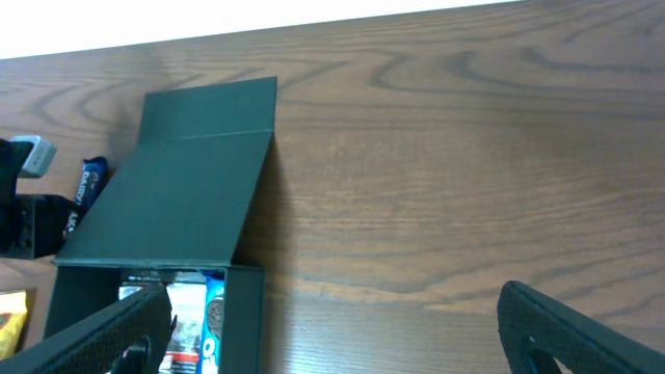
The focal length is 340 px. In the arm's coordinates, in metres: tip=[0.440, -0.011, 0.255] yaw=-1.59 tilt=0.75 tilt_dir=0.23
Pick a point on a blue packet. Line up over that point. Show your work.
Blue packet: pixel (211, 334)
Where the gripper would land: (387, 295)
Offset right in the picture ≈ -0.167 m
Offset up in the picture ≈ -0.038 m
Picture right, in the arm's axes = (cos(yaw), sin(yaw)) = (cos(-1.59), sin(-1.59)) = (-0.019, -1.000)
Picture up, in the arm's axes = (-sin(yaw), cos(yaw)) = (1.000, -0.019)
Move = offset right * picture right + offset up * picture up = -0.167 * (-0.019, -1.000) + (-0.038) * (1.000, -0.019) = (-0.035, 0.168) m
Target = tip + move = (0.440, -0.011) + (-0.035, 0.168) = (0.405, 0.157) m
Distance to move = sqrt((-0.035)^2 + 0.168^2) = 0.172 m
Lined up to begin with (within 0.02 m)? 0.172 >= 0.02, so no
